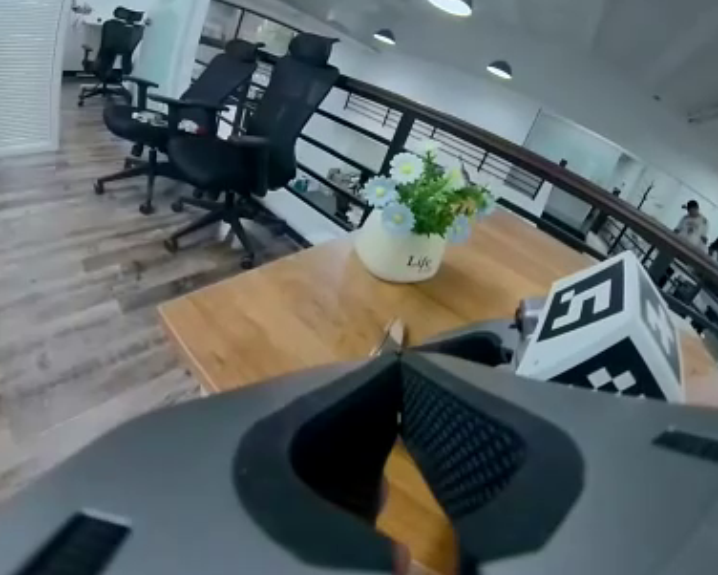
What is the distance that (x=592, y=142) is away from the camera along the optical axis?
403.1 cm

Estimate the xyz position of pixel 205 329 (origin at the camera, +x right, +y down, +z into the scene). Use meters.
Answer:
(-0.134, 0.041, 0.248)

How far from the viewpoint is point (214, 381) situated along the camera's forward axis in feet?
0.719

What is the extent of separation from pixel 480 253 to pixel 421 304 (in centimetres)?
26.5

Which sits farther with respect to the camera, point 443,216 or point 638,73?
point 638,73

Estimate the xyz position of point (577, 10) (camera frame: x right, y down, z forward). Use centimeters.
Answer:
(301.1, -360.7, 206.1)

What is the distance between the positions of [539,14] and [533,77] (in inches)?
54.04

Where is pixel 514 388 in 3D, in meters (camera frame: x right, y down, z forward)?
(0.047, 0.034, 0.084)

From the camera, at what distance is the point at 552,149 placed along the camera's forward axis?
14.870 feet

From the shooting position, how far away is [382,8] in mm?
3935

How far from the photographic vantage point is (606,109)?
3.421m

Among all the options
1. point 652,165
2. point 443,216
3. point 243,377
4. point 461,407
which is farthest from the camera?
point 652,165

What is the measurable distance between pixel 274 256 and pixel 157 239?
0.610 m

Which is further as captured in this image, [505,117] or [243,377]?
[505,117]

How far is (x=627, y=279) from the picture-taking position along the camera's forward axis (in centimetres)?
11.4

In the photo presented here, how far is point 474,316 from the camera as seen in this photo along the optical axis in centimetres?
39.3

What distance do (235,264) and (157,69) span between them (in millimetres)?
2168

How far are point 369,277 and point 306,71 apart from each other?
1334mm

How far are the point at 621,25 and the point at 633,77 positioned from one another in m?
1.526

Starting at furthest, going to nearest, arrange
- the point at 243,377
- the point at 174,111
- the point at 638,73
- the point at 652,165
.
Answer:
the point at 652,165 → the point at 638,73 → the point at 174,111 → the point at 243,377

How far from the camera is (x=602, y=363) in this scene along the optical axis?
0.345 ft

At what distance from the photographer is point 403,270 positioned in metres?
0.376

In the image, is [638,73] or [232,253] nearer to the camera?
[232,253]
